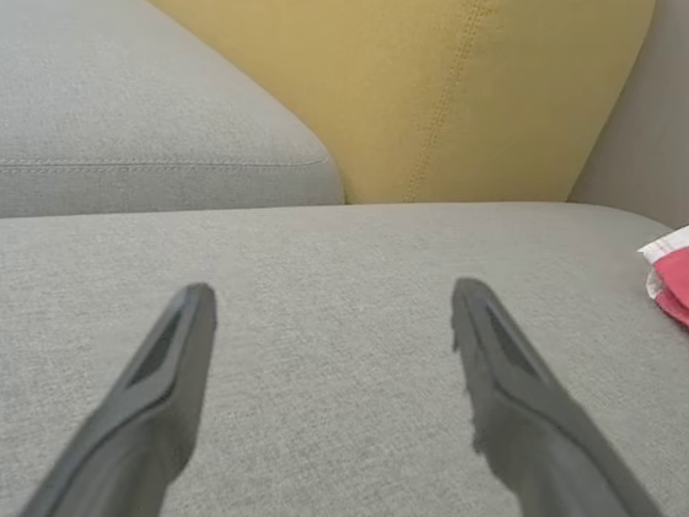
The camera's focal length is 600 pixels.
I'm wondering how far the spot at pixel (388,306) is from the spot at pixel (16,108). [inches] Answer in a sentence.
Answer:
The vector from the spot at pixel (16,108) to the spot at pixel (388,306) has a length of 14.9 in.
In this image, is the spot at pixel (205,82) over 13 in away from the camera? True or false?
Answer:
true
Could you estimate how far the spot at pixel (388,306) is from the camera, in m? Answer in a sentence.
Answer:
The spot at pixel (388,306) sits 0.324 m from the camera.
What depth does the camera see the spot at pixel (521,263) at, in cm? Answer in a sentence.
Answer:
Measured from the camera, the spot at pixel (521,263) is 42.3 cm away.
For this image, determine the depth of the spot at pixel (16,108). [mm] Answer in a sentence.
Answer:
In this image, the depth of the spot at pixel (16,108) is roughly 496 mm.
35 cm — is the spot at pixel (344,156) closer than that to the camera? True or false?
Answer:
false
